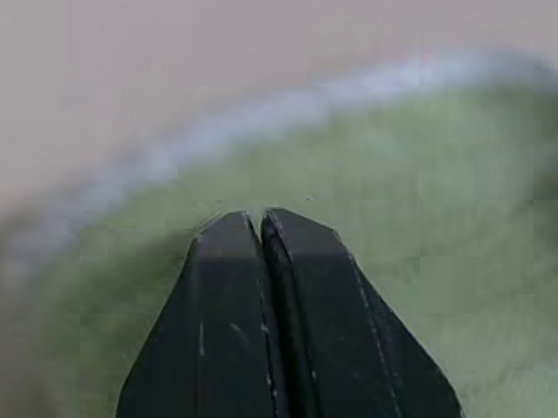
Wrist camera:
Range to pixel (530,337)?
Answer: ~121 millimetres.
Say the depth of pixel (224,287).
Answer: ~73 millimetres.
Of pixel (463,224) and pixel (379,348), which is a longer way from the camera?
Answer: Pixel (463,224).
Depth order question: does pixel (218,301) come after pixel (445,278) going away from the camera? Write 1 for yes and 0 for no.
Answer: 0
Tell me the distance from the viewpoint to pixel (241,287).
Answer: ~73 millimetres.
dist pixel (224,287) to pixel (463,224)?
Answer: ~70 millimetres.
In the actual world, pixel (445,278) is how far from pixel (530,337)?
Answer: ~16 millimetres.
